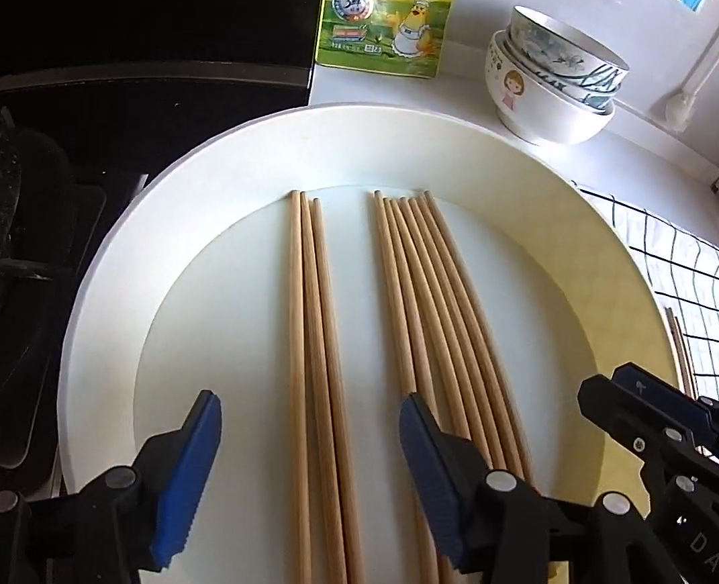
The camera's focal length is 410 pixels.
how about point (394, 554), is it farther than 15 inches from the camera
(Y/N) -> N
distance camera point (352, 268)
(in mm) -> 221 millimetres
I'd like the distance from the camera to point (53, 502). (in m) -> 0.063 metres
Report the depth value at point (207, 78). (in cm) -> 31.5 centimetres
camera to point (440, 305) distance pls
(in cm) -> 21.7 centimetres
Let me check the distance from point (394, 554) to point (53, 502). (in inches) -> 5.7 inches
